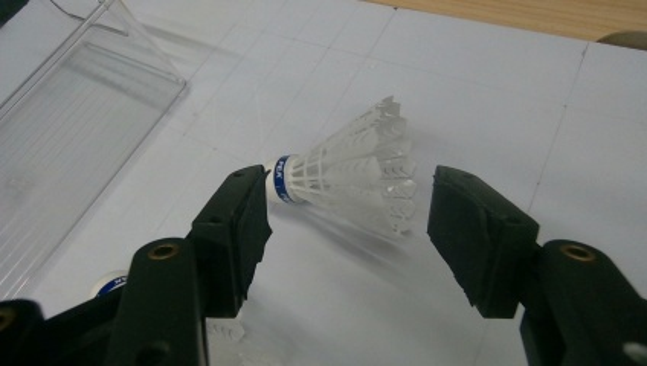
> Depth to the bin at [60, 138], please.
approximately 254 mm
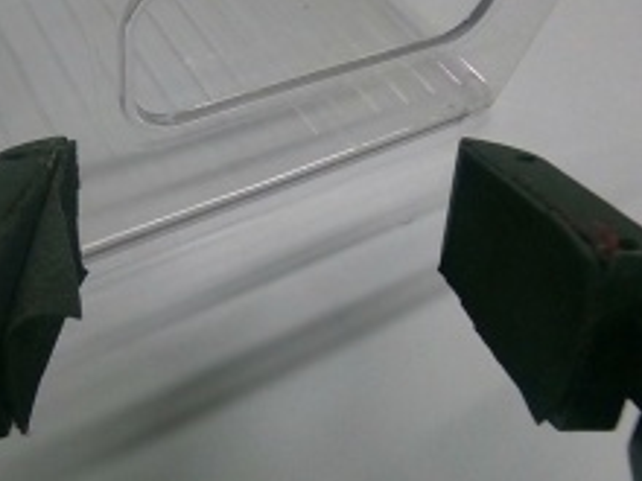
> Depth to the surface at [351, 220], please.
approximately 160 mm
